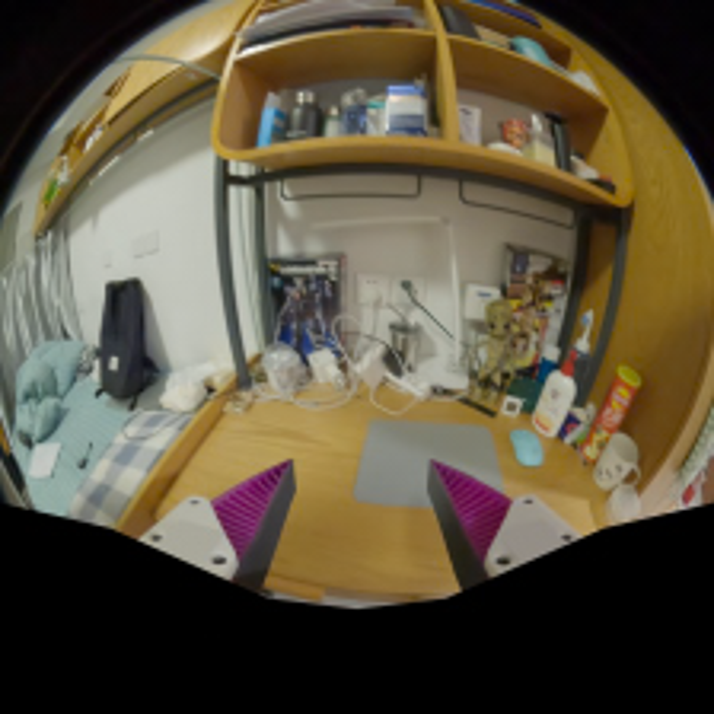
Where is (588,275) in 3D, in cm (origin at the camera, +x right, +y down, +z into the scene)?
(63.2, -22.1, 53.7)

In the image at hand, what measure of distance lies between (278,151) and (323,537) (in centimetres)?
61.1

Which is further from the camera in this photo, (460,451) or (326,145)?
(460,451)

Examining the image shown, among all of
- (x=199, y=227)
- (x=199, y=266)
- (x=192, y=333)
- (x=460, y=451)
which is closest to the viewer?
(x=460, y=451)

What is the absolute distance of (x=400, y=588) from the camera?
268 mm

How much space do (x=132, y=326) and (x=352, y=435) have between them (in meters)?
0.875

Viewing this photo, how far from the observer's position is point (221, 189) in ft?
1.447

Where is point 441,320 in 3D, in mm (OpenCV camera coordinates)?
(229, -98, 737)

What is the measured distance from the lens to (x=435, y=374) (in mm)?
707

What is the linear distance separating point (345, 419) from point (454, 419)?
239 mm

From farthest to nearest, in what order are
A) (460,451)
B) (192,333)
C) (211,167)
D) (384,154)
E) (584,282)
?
(192,333)
(211,167)
(584,282)
(460,451)
(384,154)

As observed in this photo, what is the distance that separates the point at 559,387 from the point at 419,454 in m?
0.323

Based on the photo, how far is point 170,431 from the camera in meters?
0.537

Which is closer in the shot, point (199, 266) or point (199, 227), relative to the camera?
point (199, 227)

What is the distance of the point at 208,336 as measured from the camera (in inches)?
34.64

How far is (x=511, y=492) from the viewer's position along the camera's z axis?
0.395 meters

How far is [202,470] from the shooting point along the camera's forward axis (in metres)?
0.442

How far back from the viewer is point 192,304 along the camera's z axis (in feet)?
2.712

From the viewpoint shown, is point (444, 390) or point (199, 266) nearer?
point (444, 390)

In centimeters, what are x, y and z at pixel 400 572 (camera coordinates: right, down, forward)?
(5.8, 29.6, 29.1)

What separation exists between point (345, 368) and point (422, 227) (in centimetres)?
41.7

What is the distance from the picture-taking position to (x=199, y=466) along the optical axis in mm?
448

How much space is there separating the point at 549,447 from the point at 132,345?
51.57 inches
